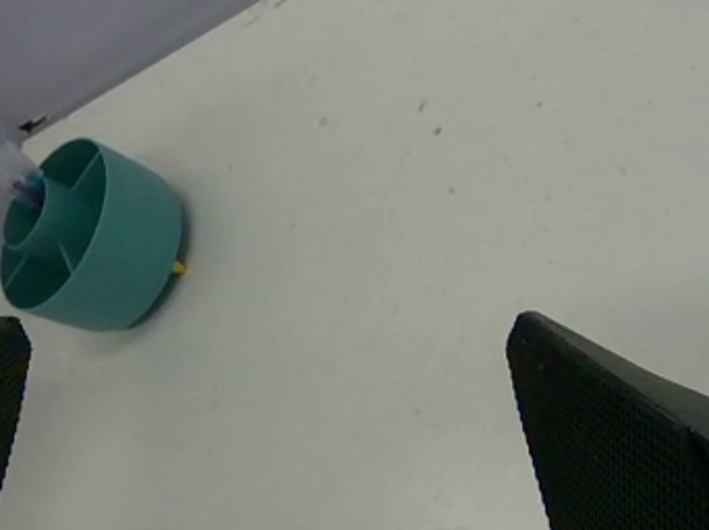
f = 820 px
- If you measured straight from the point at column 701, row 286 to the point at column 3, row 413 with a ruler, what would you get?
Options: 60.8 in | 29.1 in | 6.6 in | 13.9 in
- 13.9 in
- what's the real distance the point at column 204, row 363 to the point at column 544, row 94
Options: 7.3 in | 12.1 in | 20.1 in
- 12.1 in
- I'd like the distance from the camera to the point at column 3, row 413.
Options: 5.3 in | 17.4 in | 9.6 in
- 5.3 in
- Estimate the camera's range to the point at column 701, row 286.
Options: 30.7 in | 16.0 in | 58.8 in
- 16.0 in
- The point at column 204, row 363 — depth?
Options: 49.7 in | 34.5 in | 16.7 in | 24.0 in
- 24.0 in
